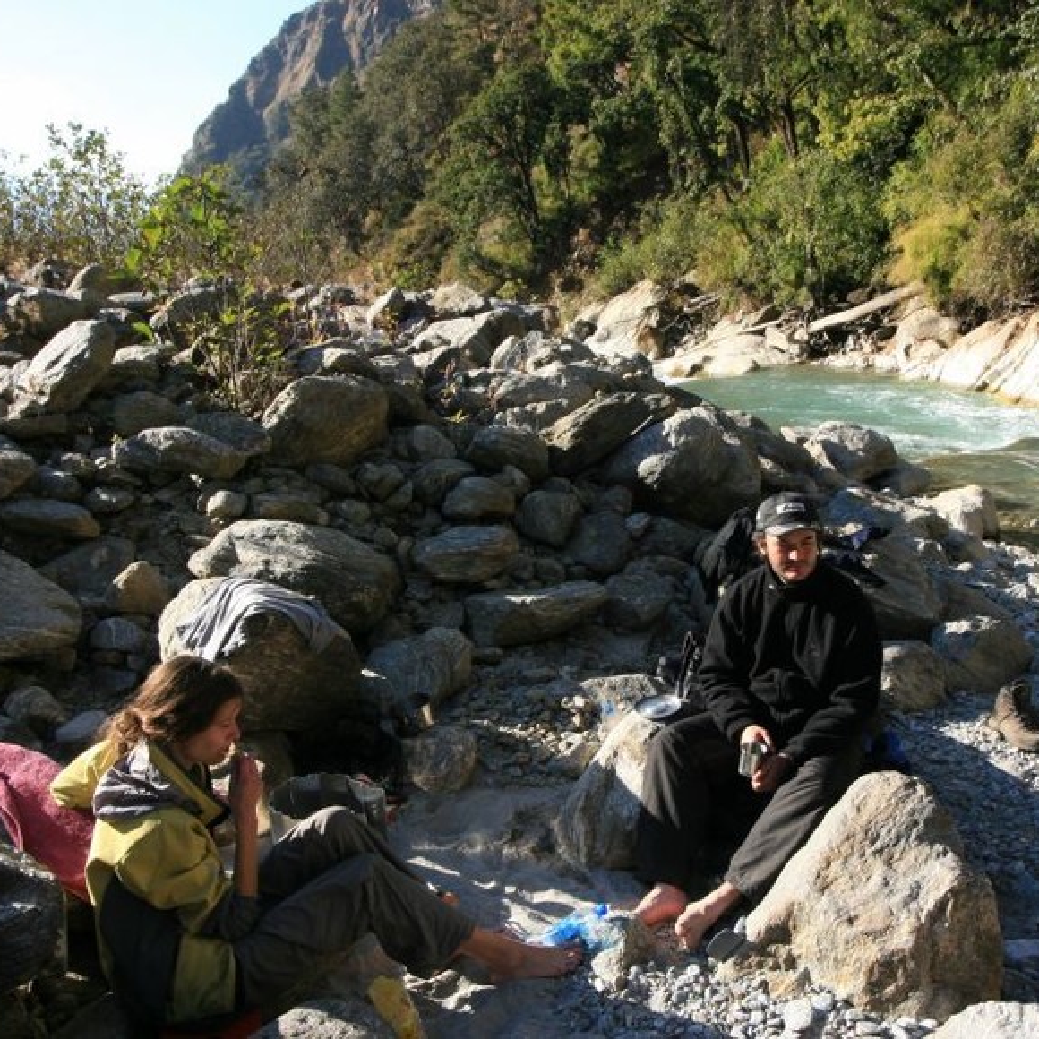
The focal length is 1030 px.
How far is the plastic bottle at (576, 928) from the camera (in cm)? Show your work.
Edge pixels: (546, 946), (616, 911)
Real span ≈ 28.2 cm
Apparent span = √((616 - 546)² + (946 - 911)²) = 78 px
Depth = focal length × real span / apparent span = 1030 × 28.2 / 78 = 372.4 cm
